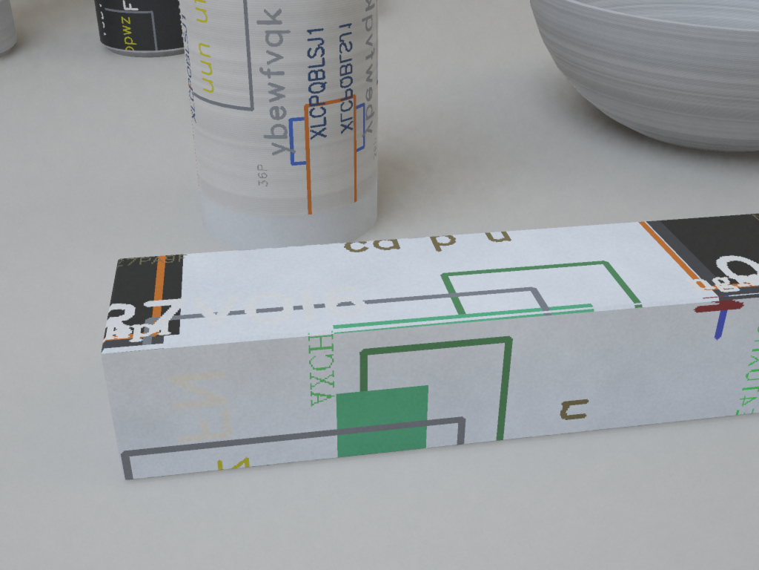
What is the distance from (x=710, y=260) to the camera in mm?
232

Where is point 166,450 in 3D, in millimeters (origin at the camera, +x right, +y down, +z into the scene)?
(-50, 39, 211)

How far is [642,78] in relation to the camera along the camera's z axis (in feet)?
1.181

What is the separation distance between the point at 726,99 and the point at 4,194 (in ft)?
0.944

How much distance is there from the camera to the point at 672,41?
341mm

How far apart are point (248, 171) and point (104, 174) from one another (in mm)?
104

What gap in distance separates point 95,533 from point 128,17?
0.385 metres

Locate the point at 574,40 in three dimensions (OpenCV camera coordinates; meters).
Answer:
(0.082, -0.103, 0.376)

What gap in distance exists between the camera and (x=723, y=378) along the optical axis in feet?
0.751

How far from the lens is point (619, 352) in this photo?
0.718 ft

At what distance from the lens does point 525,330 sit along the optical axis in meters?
0.211

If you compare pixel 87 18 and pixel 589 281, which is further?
pixel 87 18

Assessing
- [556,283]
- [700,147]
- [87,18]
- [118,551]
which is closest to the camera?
[118,551]

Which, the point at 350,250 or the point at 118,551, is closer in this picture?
the point at 118,551

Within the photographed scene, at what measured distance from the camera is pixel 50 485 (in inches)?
8.36

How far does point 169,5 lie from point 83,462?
36.0 centimetres

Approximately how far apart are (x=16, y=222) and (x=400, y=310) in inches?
7.52

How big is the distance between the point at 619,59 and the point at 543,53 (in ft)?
0.612

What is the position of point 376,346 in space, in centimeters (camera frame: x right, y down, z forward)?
(-0.1, 1.4, 20.6)

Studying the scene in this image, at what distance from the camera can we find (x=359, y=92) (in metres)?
0.299

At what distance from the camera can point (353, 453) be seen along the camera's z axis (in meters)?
0.221

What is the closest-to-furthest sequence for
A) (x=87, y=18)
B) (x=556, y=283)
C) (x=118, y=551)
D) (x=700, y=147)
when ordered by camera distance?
(x=118, y=551)
(x=556, y=283)
(x=700, y=147)
(x=87, y=18)
